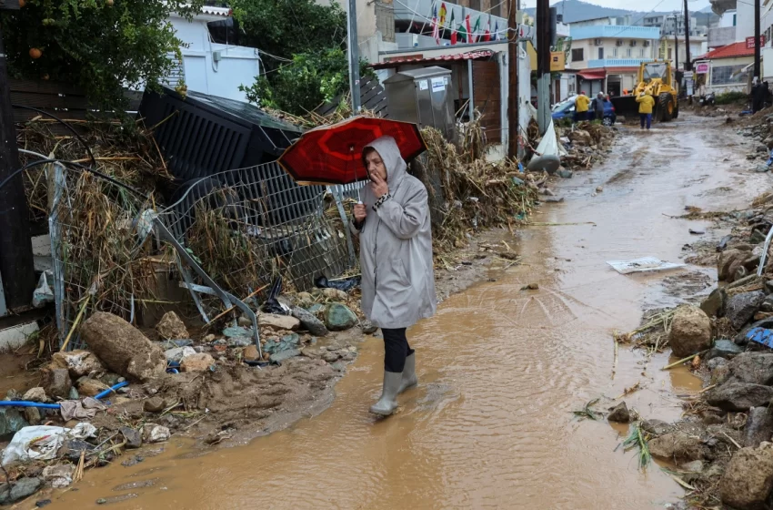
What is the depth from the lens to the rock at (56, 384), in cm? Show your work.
Edges: (39, 383), (72, 383)
True size parallel to the image plane ≈ 20.9 cm
Apparent size = 72 − 39 = 33 px
Focal length ≈ 670 px
Depth = focal length × true size ÷ apparent size = 670 × 20.9 ÷ 33 = 424.3 cm
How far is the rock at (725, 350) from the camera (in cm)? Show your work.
Edges: (710, 349), (743, 349)
True size parallel to the image plane ≈ 23.2 cm
Apparent size = 743 − 710 = 33 px
Depth = focal length × true size ÷ apparent size = 670 × 23.2 ÷ 33 = 471.0 cm
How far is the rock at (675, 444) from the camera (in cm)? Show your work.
Edges: (648, 447), (703, 447)
True size parallel to the image plane ≈ 28.9 cm
Apparent size = 703 − 648 = 55 px
Depth = focal length × true size ÷ apparent size = 670 × 28.9 ÷ 55 = 352.1 cm
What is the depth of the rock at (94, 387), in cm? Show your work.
Edges: (78, 379), (108, 387)
True size parallel to the image plane ≈ 20.4 cm
Apparent size = √((108 − 78)² + (387 − 379)²) = 31 px
Depth = focal length × true size ÷ apparent size = 670 × 20.4 ÷ 31 = 440.9 cm
